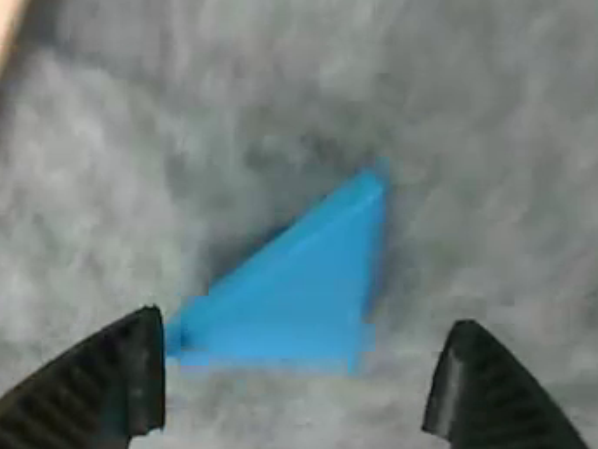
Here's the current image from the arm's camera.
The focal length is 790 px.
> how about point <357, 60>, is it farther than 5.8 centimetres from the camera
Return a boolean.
True
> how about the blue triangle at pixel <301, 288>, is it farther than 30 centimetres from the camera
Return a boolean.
False
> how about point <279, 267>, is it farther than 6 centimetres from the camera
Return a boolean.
True
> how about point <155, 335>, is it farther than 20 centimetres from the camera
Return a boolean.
False
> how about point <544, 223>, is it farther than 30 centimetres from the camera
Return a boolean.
False
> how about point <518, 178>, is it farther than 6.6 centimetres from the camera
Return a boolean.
True
